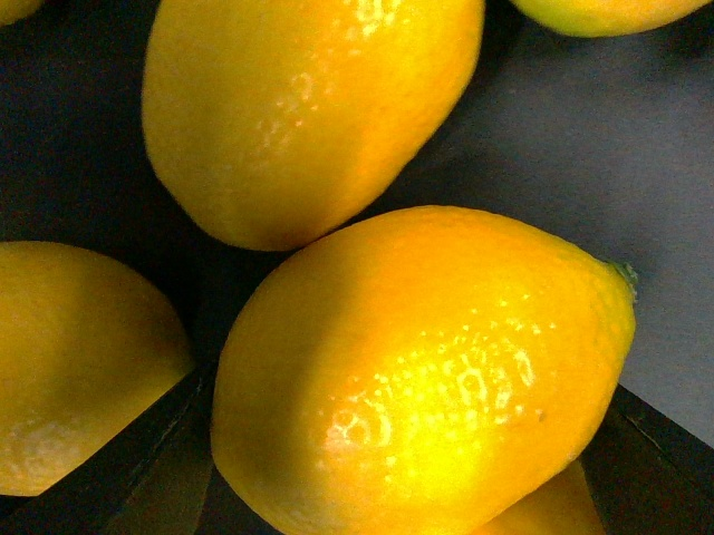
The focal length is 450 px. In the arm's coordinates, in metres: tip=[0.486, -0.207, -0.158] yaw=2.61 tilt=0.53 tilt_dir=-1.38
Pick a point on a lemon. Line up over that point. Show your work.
Lemon: pixel (447, 334)
Spot straight below the gripper: (392, 372)
Error right in the picture ≈ 0.017 m
Error up in the picture ≈ 0.018 m
Picture right, in the arm's axes = (cos(yaw), sin(yaw)) = (cos(2.61), sin(2.61)) = (-0.862, 0.507)
Picture up, in the arm's axes = (-sin(yaw), cos(yaw)) = (-0.507, -0.862)
Move = error right × picture right + error up × picture up = 0.017 × (-0.862, 0.507) + 0.018 × (-0.507, -0.862) = (-0.024, -0.007) m
New position = tip + move = (0.486, -0.207) + (-0.024, -0.007) = (0.462, -0.214) m
Length of the move = √((-0.024)² + (-0.007)²) = 0.025 m
Lined up already (within 0.02 m)? 0.025 ≥ 0.02, so no
